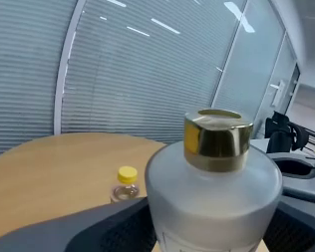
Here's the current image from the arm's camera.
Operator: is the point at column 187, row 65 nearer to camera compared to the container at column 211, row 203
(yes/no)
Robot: no
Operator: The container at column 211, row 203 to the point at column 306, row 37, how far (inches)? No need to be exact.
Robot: The distance is about 158in.
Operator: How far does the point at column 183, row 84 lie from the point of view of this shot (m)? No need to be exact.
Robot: Estimated at 1.04m.
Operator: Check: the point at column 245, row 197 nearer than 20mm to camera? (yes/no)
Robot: no
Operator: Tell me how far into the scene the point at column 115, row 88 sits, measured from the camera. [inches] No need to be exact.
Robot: 33in.
